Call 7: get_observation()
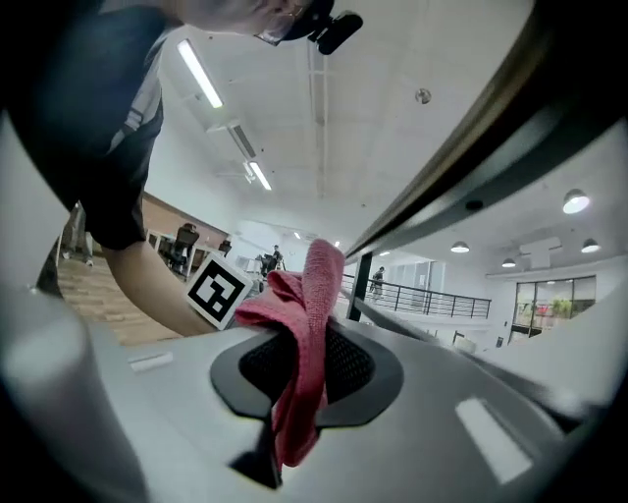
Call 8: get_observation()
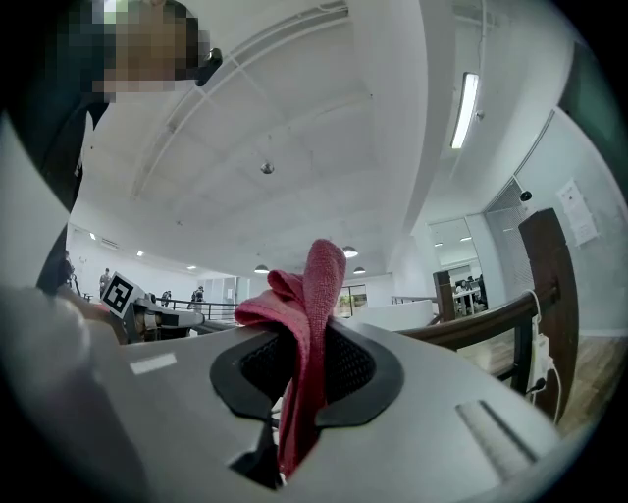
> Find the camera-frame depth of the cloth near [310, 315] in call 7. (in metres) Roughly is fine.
0.1 metres
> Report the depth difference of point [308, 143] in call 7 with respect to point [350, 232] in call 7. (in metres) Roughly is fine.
-1.9 metres
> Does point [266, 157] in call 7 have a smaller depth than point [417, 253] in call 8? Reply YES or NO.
NO
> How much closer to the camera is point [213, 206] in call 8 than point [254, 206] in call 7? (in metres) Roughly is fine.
2.0 metres
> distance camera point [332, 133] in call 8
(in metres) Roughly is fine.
2.1 metres
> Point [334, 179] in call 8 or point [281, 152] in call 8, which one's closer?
point [281, 152] in call 8
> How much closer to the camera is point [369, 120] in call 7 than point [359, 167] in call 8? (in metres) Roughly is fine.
0.6 metres
